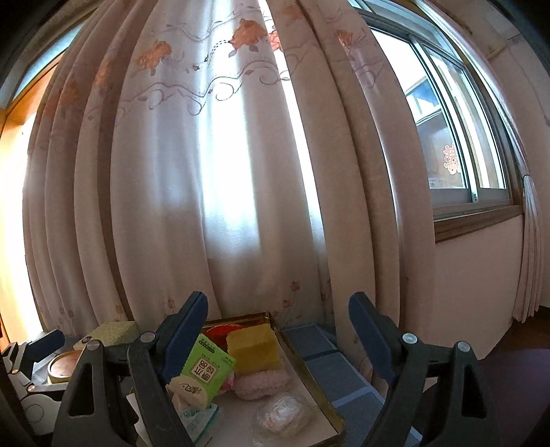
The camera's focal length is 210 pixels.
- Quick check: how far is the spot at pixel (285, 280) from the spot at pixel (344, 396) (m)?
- around 0.238 m
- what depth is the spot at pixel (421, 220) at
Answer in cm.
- around 32.2 cm
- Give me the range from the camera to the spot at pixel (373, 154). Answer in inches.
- around 10.1 in
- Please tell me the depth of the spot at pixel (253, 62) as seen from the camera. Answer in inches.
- around 12.3 in
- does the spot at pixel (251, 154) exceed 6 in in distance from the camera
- yes
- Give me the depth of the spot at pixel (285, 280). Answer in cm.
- around 39.0 cm
